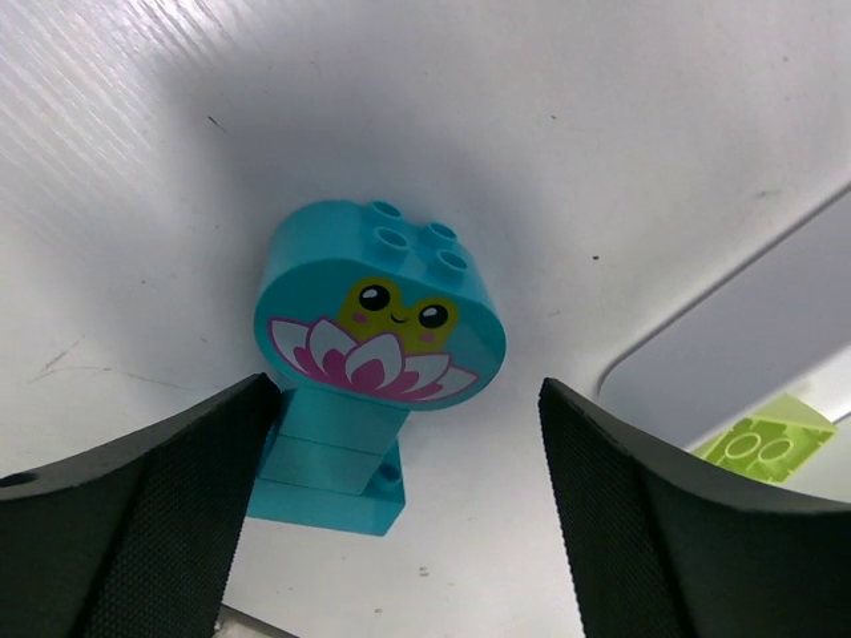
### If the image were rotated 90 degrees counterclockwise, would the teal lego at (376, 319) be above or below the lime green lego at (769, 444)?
below

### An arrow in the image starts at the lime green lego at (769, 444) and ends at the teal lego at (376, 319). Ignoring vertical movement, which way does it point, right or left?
left

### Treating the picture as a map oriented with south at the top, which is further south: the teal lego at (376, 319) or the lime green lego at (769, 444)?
the teal lego

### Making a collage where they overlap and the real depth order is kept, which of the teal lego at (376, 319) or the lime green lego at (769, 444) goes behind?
the lime green lego

